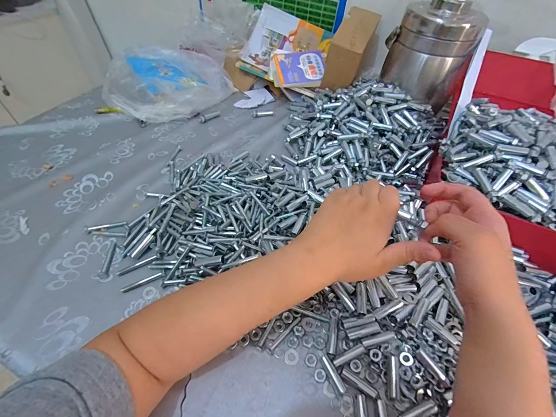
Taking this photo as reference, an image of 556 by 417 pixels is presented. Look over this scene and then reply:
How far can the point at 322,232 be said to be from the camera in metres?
0.241

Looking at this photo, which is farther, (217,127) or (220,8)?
(220,8)

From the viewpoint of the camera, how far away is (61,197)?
0.432m

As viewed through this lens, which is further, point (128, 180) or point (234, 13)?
point (234, 13)

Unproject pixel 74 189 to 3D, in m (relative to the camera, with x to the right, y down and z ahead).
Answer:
(-0.349, -0.032, 0.445)

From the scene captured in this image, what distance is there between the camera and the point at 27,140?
1.758 feet

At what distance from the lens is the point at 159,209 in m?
0.415

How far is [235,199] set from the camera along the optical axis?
0.413 metres

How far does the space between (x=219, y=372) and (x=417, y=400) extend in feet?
0.694

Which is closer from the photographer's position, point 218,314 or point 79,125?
point 218,314

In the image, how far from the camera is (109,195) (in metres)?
0.440

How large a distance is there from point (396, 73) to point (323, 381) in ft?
1.965

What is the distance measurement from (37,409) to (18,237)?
0.319 m

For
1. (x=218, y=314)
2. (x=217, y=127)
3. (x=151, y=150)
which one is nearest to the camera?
(x=218, y=314)

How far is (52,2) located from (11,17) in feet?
0.603

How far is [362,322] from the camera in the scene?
0.309 metres

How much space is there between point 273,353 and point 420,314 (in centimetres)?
17.9

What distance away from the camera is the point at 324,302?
1.082 feet

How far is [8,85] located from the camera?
99.1 cm

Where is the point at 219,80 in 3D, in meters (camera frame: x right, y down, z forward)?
(-0.143, -0.314, 0.639)

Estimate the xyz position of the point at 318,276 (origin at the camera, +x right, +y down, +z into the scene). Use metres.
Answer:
(0.037, 0.060, 0.232)

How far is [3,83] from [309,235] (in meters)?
1.358

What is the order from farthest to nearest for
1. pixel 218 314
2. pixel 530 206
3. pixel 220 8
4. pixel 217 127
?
pixel 220 8 > pixel 217 127 > pixel 530 206 > pixel 218 314
